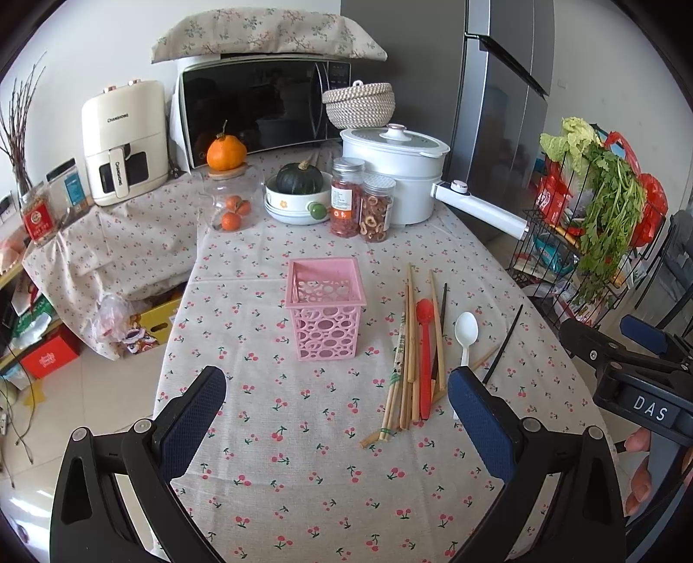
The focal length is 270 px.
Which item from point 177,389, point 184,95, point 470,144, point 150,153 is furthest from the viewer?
point 470,144

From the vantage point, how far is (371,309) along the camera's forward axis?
38.6cm

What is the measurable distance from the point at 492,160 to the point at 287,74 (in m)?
0.670

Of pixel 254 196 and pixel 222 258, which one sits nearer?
pixel 222 258

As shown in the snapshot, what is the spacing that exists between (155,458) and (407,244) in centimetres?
51.9

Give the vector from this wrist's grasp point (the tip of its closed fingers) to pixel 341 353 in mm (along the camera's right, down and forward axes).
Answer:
(4, 38, 181)

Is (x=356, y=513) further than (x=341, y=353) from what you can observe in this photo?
No

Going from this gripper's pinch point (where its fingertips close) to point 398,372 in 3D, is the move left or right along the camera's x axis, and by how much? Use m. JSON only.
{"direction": "right", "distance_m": 0.070}

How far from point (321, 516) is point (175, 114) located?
770 mm

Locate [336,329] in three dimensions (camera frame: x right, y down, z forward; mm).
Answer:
(-2, 39, 279)

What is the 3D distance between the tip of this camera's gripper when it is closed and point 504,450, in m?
0.089

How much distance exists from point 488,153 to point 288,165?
1.965 feet

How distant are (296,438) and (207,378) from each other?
0.191 m

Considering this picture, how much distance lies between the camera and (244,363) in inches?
12.18

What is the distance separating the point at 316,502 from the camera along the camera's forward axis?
193 mm

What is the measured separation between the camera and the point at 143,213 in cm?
50.6

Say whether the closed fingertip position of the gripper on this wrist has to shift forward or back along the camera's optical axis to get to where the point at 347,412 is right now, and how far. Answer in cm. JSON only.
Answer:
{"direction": "forward", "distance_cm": 13.9}

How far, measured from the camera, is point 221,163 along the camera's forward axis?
435mm

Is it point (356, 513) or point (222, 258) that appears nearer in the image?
point (356, 513)

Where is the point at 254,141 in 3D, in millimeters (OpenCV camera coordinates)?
(-210, -374, 559)

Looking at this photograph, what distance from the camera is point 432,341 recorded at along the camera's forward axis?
33.7 centimetres

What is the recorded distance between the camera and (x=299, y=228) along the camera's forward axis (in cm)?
53.2

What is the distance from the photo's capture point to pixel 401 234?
21.06 inches

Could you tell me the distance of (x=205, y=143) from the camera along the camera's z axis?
48.2 centimetres

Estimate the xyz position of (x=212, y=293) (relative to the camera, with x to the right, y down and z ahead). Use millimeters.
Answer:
(-202, 1, 390)

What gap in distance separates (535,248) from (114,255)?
103.1 cm

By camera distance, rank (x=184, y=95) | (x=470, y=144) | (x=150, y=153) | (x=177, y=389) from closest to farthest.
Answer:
(x=177, y=389)
(x=184, y=95)
(x=150, y=153)
(x=470, y=144)
